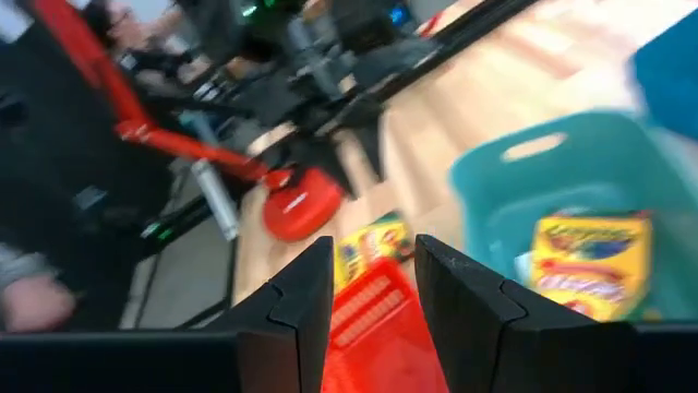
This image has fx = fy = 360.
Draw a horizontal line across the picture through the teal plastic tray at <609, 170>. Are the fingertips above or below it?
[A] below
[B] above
A

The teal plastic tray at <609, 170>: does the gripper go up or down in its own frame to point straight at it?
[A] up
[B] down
B

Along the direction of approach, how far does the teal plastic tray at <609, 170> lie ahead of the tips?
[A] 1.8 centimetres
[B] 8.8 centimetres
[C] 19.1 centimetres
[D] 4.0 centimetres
C

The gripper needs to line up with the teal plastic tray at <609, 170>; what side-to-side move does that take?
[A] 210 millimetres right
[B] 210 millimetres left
A

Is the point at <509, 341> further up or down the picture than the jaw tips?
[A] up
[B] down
B

